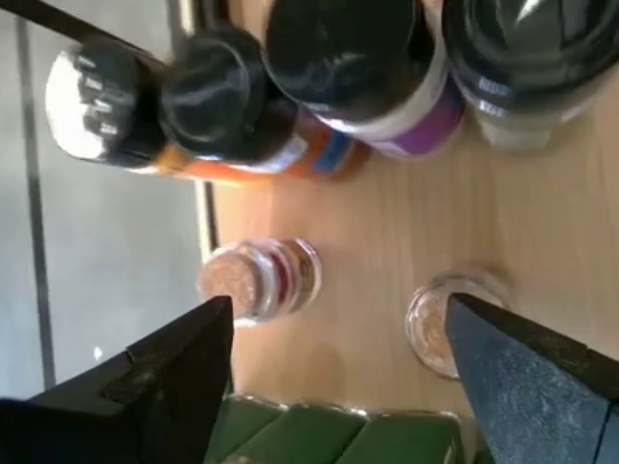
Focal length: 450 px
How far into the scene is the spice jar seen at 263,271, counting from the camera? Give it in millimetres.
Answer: Maybe 191 millimetres.
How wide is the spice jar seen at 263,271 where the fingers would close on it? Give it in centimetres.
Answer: I'd say 3.6 centimetres.
